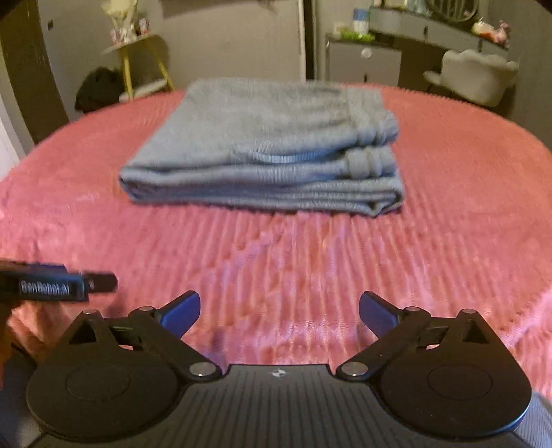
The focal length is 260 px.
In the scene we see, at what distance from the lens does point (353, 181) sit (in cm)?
24.5

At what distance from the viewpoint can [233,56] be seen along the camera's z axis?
151.6 cm

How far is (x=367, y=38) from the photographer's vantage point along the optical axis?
42.74 inches

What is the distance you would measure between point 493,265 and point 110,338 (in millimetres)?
303

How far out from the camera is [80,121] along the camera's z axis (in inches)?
22.55

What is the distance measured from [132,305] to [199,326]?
71mm

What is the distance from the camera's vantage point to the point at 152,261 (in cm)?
23.1

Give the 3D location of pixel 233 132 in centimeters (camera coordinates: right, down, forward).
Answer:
(-6.0, -13.2, 30.8)

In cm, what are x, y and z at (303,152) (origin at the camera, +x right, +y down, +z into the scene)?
(2.3, -8.1, 24.3)

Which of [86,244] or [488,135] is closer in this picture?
[86,244]

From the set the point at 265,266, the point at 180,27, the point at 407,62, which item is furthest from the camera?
the point at 180,27

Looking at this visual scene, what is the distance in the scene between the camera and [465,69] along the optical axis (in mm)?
823

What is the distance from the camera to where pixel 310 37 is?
1.17 metres

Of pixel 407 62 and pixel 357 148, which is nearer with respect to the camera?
pixel 357 148

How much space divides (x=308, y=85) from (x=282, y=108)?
0.191 ft

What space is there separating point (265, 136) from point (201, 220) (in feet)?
0.40

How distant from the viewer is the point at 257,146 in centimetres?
24.2

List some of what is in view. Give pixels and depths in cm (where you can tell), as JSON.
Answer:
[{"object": "white chair", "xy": [475, 75]}, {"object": "pink ribbed bedspread", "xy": [310, 261], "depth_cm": 22.5}, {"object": "grey pants", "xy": [276, 148], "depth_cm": 24.0}, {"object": "dark bag", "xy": [98, 90], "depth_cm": 130.8}, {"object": "yellow side table", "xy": [137, 58], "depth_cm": 144.3}, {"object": "dresser", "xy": [365, 58], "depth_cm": 109.0}]
